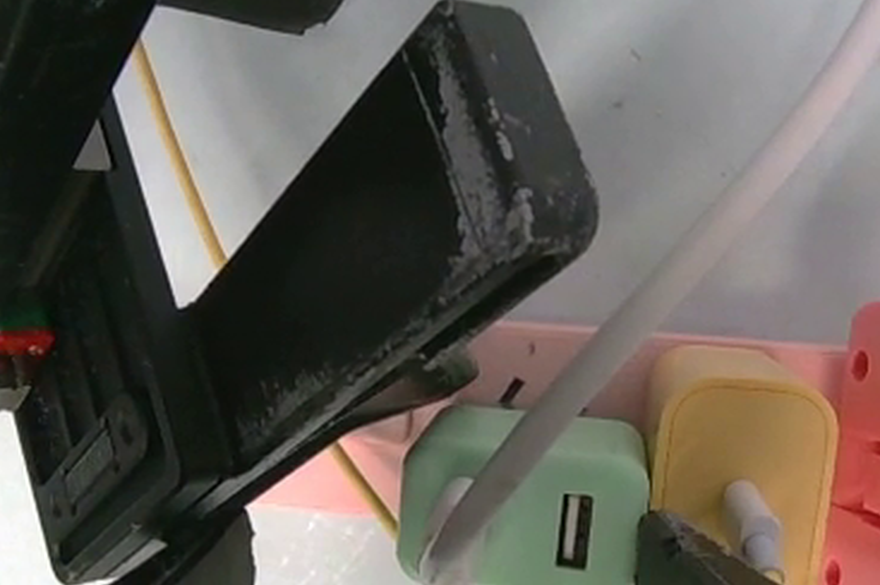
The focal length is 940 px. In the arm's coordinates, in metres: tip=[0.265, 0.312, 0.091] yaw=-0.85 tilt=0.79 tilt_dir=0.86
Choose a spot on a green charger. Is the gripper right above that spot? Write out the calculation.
Green charger: pixel (559, 543)
Where the gripper would land: (433, 518)
Error right in the picture: about 0.019 m
Error up in the picture: about -0.004 m
Picture right, in the arm's axes = (cos(yaw), sin(yaw)) = (cos(-0.85), sin(-0.85)) = (0.660, -0.751)
Picture up, in the arm's axes = (-sin(yaw), cos(yaw)) = (0.751, 0.660)
Move = error right * picture right + error up * picture up = 0.019 * (0.660, -0.751) + (-0.004) * (0.751, 0.660) = (0.010, -0.017) m
Target = tip + move = (0.265, 0.312) + (0.010, -0.017) = (0.275, 0.295) m
Distance to move = sqrt(0.010^2 + (-0.017)^2) = 0.01972 m
Lined up (within 0.02 m)? 0.01972 < 0.02, so yes
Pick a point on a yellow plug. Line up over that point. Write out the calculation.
Yellow plug: pixel (730, 415)
Where the gripper would land: (433, 518)
Error right in the picture: about 0.046 m
Error up in the picture: about 0.016 m
Picture right, in the arm's axes = (cos(yaw), sin(yaw)) = (cos(-0.85), sin(-0.85)) = (0.660, -0.751)
Picture up, in the arm's axes = (-sin(yaw), cos(yaw)) = (0.751, 0.660)
Move = error right * picture right + error up * picture up = 0.046 * (0.660, -0.751) + 0.016 * (0.751, 0.660) = (0.042, -0.024) m
Target = tip + move = (0.265, 0.312) + (0.042, -0.024) = (0.307, 0.288) m
Distance to move = sqrt(0.042^2 + (-0.024)^2) = 0.048 m
Lined up before moving (within 0.02 m)? 0.048 >= 0.02, so no
